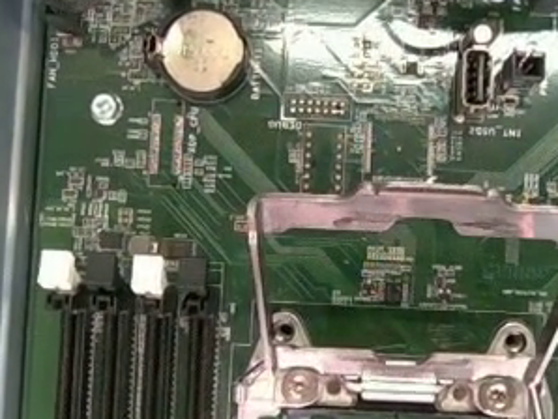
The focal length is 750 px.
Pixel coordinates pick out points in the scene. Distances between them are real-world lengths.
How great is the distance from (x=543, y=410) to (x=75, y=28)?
147 mm

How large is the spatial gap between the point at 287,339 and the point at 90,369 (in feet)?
0.156

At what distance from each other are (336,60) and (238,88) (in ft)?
0.082

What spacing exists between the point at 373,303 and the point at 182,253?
0.157 feet

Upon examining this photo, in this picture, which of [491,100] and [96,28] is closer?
[491,100]

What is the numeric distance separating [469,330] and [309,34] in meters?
0.082

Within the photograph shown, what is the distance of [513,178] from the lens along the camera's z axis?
0.178 metres

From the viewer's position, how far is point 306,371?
0.172 meters

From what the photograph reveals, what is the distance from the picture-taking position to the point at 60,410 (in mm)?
180

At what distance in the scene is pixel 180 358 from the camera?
0.588 ft

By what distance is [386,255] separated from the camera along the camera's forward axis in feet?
0.588

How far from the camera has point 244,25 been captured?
0.616 ft

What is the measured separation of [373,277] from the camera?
0.179m

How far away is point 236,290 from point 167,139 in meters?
0.041

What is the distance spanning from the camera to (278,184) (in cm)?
18.3

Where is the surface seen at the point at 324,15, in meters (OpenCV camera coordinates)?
(0.012, -0.048, 0.186)

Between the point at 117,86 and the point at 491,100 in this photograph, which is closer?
the point at 491,100

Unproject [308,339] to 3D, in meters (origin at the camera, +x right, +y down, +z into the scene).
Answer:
(0.007, 0.031, 0.177)

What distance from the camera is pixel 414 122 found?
0.182 m

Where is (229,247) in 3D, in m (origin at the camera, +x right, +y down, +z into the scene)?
(-0.012, 0.009, 0.183)
